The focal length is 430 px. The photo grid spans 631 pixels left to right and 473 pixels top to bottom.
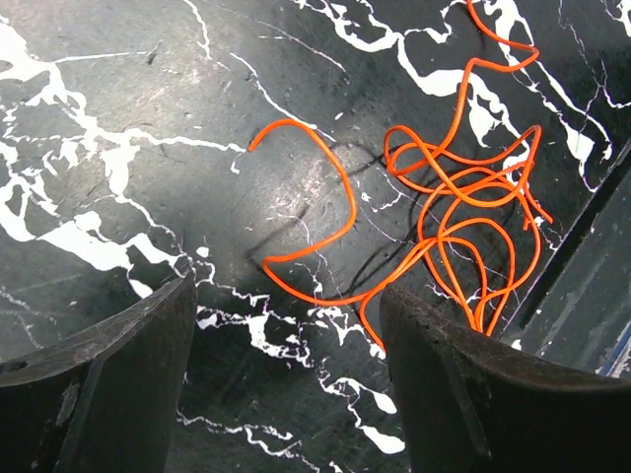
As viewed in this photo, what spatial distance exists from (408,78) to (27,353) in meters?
0.189

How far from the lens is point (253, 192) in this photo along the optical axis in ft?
0.563

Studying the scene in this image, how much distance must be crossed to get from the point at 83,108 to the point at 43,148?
20 millimetres

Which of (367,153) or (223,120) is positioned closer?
(223,120)

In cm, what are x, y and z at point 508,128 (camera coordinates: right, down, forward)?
(9.3, -5.2, 21.1)

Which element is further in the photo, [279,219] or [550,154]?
[550,154]

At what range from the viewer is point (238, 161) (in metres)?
0.169

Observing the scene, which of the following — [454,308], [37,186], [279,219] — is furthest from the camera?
[454,308]

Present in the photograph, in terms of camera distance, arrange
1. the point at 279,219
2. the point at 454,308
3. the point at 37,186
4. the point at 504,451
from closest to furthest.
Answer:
the point at 504,451
the point at 37,186
the point at 279,219
the point at 454,308

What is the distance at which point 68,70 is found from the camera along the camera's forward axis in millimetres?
146

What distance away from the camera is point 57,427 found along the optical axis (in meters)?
0.059

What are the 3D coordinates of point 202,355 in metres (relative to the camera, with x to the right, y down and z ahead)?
(-0.046, 0.048, 0.170)

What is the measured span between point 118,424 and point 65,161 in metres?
0.106

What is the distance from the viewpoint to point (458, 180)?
203mm

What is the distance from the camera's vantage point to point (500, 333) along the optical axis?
0.220m

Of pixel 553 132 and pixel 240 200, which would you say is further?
pixel 553 132

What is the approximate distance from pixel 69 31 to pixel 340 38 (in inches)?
4.07

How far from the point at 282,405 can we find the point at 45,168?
0.435 ft

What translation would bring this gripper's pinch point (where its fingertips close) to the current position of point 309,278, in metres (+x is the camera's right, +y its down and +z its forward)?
(0.008, -0.001, 0.034)

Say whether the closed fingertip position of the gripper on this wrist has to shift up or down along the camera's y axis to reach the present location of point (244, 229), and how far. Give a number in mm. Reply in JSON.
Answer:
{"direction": "up", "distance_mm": 22}

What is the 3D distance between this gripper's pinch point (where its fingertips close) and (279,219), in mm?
38

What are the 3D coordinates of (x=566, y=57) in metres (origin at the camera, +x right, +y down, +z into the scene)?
(0.125, -0.089, 0.219)

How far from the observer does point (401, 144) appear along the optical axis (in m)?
0.191

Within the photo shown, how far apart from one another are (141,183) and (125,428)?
0.321 feet

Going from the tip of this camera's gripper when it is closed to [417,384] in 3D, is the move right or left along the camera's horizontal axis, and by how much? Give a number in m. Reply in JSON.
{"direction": "right", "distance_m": 0.035}

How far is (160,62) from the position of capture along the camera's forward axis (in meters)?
0.156

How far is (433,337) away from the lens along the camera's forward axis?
0.312 ft
